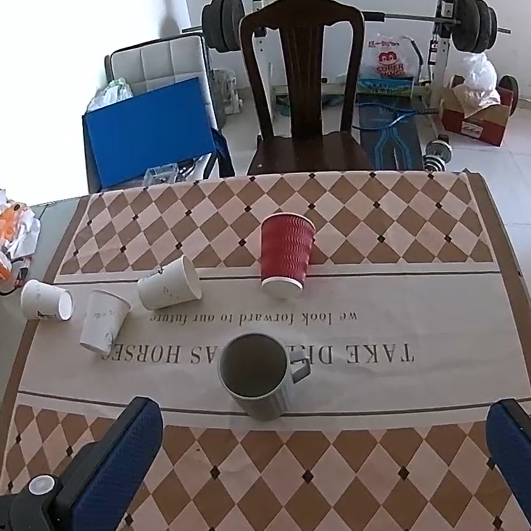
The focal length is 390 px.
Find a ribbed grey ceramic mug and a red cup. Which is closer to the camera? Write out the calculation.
Ribbed grey ceramic mug: at (257, 374), depth ≈ 49.3 cm
Red cup: at (288, 235), depth ≈ 59.8 cm
Depths: 49.3 < 59.8
Closer to the camera: ribbed grey ceramic mug
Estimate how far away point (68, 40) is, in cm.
90.4
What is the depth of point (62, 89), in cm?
94.7
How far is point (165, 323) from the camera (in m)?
0.598
